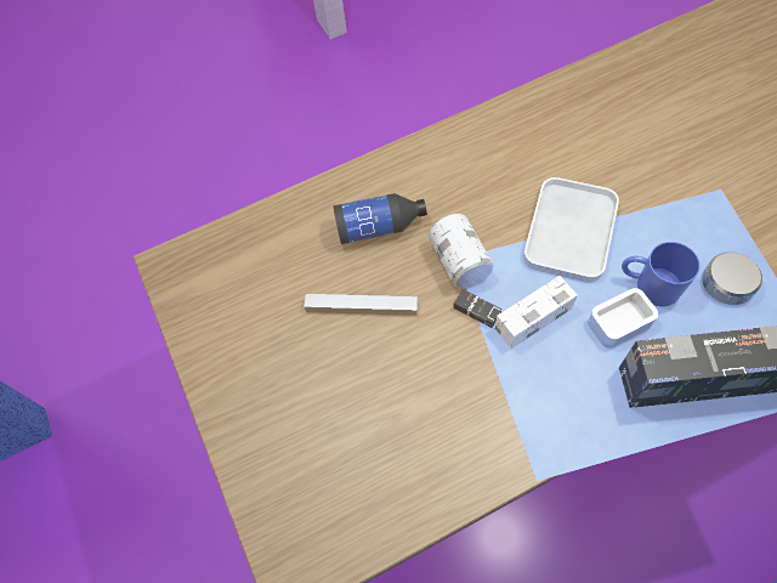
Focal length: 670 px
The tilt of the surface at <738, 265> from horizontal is 0 degrees.
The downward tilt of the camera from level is 62 degrees.
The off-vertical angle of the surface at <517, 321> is 90 degrees.
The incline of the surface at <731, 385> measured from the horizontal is 90 degrees.
